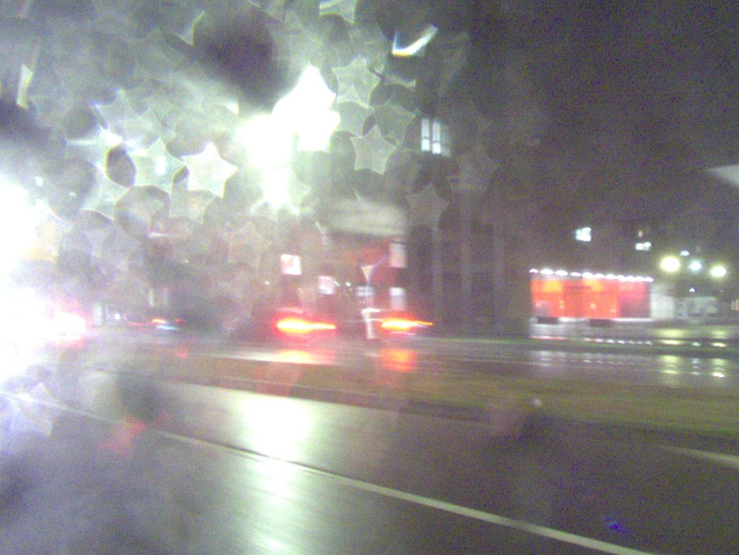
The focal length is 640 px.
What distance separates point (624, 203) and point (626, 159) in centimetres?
156

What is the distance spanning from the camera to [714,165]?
1035 inches

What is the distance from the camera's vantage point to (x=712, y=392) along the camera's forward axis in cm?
840

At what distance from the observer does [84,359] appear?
56.7 feet

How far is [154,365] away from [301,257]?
3641cm

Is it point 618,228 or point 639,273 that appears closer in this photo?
point 618,228

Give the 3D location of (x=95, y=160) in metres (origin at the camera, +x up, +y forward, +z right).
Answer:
(8.85, 52.43, -21.21)

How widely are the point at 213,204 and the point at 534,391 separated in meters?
47.3

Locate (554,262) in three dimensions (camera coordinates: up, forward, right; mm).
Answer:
(1444, 60703, 17767)

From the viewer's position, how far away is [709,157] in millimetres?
26445

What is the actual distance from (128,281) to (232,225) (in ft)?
58.8

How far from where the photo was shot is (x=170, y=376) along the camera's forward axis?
1316 cm

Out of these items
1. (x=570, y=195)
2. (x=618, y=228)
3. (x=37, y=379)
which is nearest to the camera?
(x=37, y=379)

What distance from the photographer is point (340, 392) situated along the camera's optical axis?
383 inches

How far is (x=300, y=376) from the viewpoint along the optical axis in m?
12.2

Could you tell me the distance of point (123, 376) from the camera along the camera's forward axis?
1437cm

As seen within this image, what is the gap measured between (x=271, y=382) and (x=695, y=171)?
1845 cm

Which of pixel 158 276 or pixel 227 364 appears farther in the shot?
pixel 158 276

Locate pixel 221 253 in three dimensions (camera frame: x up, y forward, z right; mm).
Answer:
(1784, 52833, -11759)

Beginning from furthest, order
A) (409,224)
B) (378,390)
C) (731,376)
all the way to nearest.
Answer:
(731,376) > (409,224) > (378,390)

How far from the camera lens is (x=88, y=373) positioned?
50.3ft

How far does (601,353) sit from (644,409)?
14.3 meters
